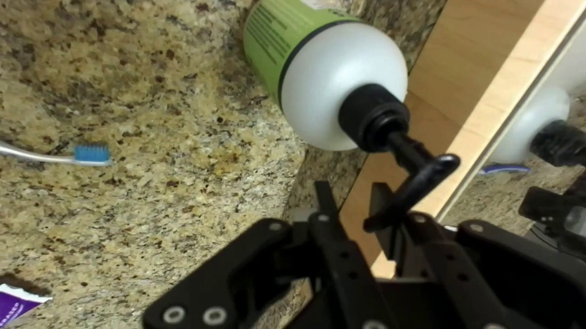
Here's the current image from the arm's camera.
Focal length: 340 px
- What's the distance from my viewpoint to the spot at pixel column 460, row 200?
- approximately 51 cm
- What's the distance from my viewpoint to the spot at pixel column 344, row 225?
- approximately 28 cm
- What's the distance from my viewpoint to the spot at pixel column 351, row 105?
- approximately 14 cm
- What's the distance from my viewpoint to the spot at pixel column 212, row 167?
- approximately 31 cm
